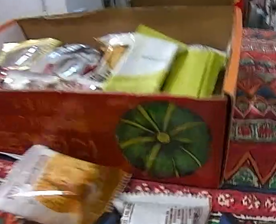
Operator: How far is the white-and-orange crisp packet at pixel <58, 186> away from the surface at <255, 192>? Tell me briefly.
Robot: ~4.9 inches
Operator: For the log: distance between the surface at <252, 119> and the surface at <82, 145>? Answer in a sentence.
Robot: The distance is about 5.8 inches.
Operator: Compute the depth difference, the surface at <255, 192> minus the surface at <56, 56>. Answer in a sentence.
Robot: Depth difference is -5.2 inches.
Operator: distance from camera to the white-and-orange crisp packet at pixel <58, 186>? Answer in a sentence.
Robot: Its depth is about 6.7 inches.
